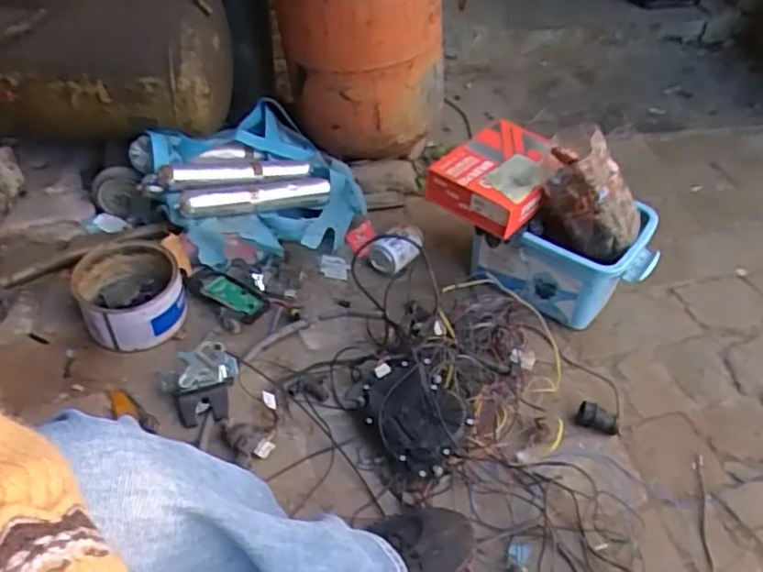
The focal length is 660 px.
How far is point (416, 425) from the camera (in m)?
0.87
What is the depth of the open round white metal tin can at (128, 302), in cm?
104.6
